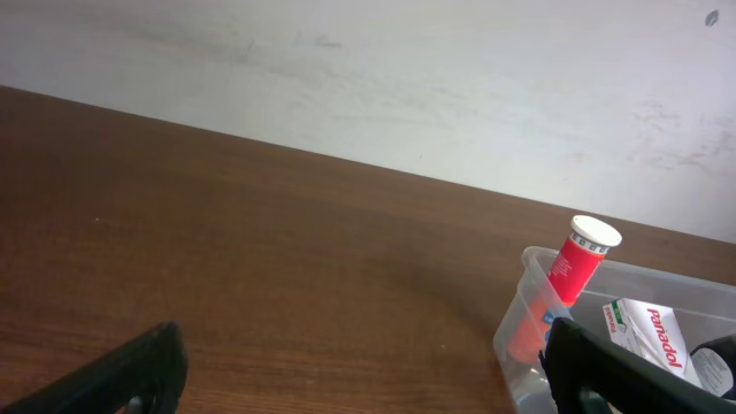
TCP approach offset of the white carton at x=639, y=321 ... 16.3cm
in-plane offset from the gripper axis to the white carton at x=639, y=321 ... 22.4cm to the right; 14.7cm down
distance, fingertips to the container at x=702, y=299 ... 38.7cm
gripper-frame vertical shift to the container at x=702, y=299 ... 14.9cm down
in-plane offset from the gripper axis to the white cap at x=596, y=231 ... 16.4cm to the right; 6.1cm down
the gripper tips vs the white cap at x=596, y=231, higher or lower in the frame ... lower
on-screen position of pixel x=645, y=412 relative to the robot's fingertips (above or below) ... below
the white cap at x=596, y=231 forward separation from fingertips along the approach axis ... 16.2cm
